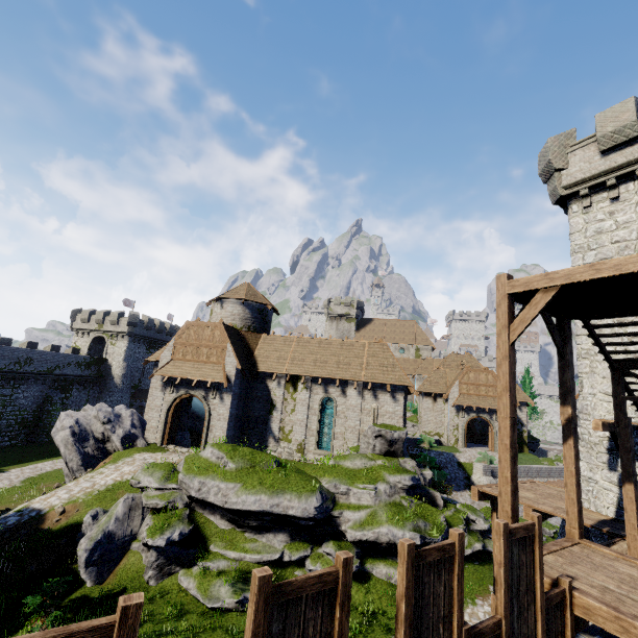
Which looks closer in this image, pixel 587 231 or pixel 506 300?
pixel 506 300

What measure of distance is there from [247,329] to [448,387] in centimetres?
2751

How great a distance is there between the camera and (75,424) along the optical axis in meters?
22.1

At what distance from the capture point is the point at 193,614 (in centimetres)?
1314

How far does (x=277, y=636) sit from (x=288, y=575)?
15.5 metres

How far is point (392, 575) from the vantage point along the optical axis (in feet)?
52.4

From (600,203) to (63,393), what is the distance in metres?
53.9

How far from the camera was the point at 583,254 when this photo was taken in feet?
51.0

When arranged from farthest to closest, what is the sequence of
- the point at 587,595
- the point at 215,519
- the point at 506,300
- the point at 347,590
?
1. the point at 215,519
2. the point at 506,300
3. the point at 587,595
4. the point at 347,590

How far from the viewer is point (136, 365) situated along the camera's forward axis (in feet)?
160

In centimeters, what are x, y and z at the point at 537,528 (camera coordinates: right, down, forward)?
(354, 340, 550)

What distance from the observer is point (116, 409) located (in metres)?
25.5

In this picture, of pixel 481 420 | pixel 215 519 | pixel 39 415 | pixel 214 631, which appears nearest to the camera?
pixel 214 631

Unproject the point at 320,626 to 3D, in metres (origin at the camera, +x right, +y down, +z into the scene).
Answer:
(0.01, 3.04, 3.33)

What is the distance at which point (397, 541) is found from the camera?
1617 cm

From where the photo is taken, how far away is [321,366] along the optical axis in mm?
25701

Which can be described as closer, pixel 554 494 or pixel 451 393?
pixel 554 494

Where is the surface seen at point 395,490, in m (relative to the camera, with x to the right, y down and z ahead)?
(4.20, 9.46, 18.49)

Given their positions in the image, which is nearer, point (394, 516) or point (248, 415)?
point (394, 516)

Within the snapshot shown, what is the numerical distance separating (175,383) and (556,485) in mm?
23590

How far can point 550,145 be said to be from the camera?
1670cm

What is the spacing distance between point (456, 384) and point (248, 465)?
3028cm

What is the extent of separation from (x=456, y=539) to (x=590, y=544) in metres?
6.27
